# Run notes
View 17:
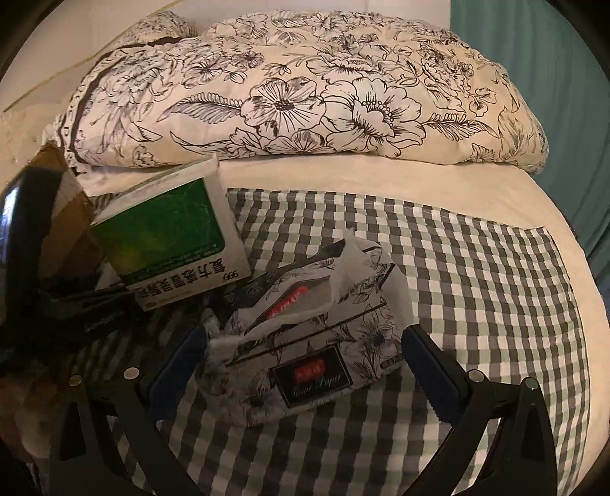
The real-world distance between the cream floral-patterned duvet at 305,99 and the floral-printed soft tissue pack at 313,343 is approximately 0.265 m.
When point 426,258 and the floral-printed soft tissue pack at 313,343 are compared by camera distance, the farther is point 426,258.
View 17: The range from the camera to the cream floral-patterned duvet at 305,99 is 0.240 m.
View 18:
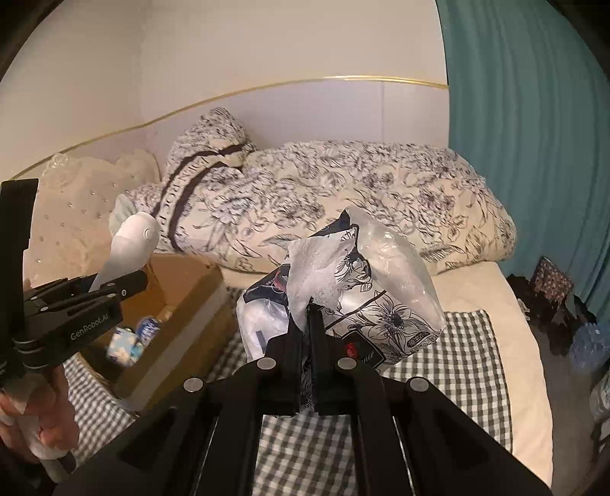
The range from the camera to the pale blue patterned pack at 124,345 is 0.327 m.
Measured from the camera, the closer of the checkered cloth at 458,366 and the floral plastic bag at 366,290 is the floral plastic bag.
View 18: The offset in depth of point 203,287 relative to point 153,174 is -1.143 m.
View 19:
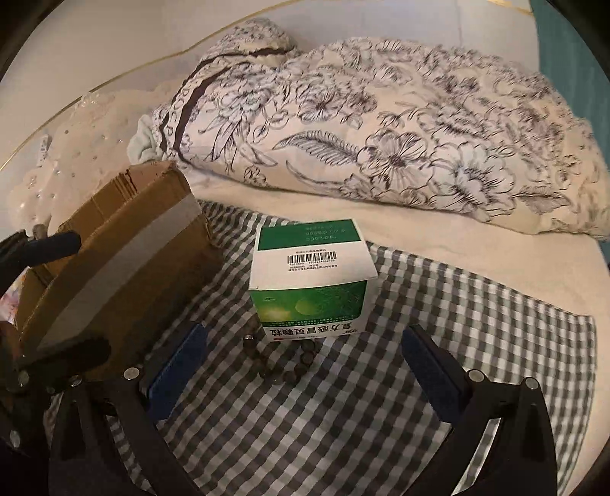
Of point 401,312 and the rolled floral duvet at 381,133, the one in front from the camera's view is point 401,312.
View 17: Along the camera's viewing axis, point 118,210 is 0.095 m out.
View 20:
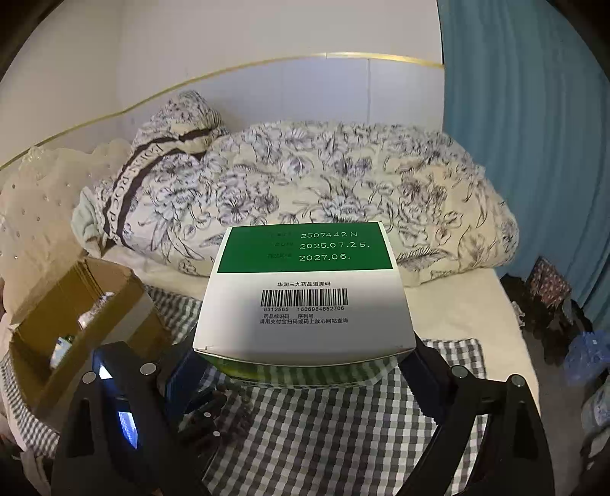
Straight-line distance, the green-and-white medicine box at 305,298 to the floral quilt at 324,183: 0.429 m.
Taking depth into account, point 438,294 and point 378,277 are 0.378 m apart.
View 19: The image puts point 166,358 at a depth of 0.074 m.
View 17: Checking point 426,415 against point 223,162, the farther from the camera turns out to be point 223,162.
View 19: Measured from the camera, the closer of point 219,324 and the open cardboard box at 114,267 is the open cardboard box at 114,267.
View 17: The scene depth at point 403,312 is 0.126 m.
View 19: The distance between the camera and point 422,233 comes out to 0.281 m.
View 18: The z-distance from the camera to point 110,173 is 1.112 m.
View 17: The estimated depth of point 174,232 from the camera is 0.114 m.
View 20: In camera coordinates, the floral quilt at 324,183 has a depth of 0.487 m.
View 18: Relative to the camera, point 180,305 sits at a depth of 0.290 m.
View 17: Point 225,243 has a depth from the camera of 0.130 m.
